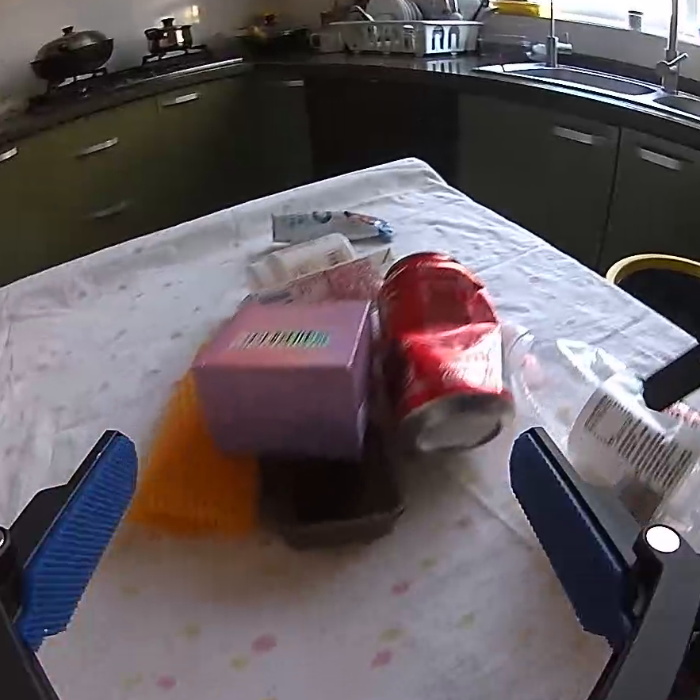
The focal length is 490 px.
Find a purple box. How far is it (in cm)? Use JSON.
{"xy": [280, 380], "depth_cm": 22.6}
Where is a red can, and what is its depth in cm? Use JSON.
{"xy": [438, 323], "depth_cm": 27.0}
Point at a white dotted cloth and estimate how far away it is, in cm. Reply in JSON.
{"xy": [416, 670], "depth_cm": 17.0}
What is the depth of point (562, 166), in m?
0.89
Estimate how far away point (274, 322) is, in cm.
26.5
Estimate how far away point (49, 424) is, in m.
0.31
